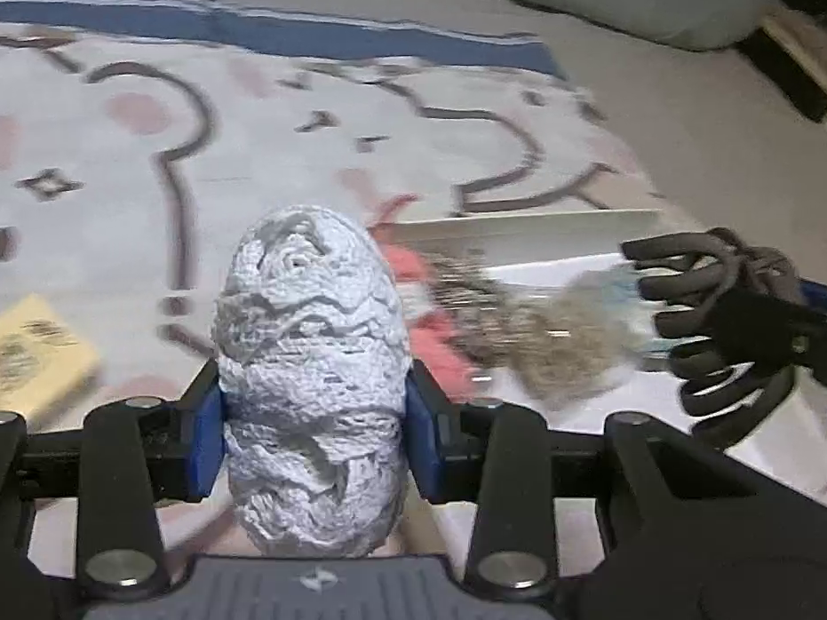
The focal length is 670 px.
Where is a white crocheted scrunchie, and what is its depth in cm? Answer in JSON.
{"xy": [310, 335], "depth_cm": 12.5}
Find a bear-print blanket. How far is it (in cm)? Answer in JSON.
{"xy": [98, 175], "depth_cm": 40.3}
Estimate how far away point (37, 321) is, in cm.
29.6
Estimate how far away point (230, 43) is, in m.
0.552
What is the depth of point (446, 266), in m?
0.403
